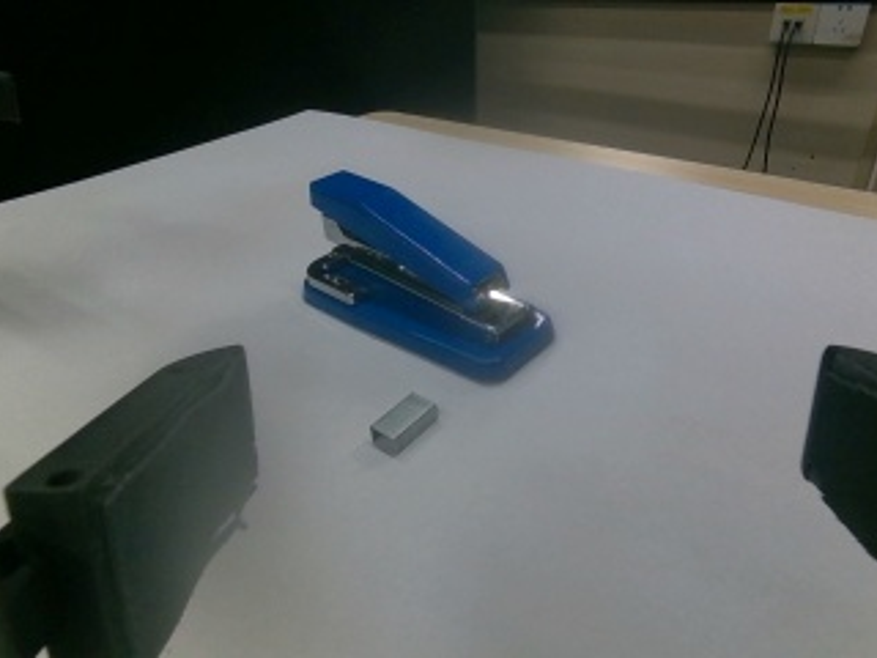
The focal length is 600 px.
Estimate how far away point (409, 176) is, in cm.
45.9
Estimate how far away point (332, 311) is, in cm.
29.7
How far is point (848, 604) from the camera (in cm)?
16.1
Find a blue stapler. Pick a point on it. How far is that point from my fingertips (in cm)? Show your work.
Where the fingertips would meet: pixel (519, 374), depth ≈ 11.2 cm
Blue stapler: pixel (406, 281), depth ≈ 27.8 cm
Ahead = object depth - fingertip depth = 27.8 - 11.2 = 16.6 cm
Right of the fingertips ≈ -3.9 cm
Down from the fingertips ≈ -3.1 cm
Straight-line distance = sqrt(ahead^2 + right^2 + down^2) = sqrt(16.6^2 + (-3.9)^2 + (-3.1)^2) = 17.3 cm
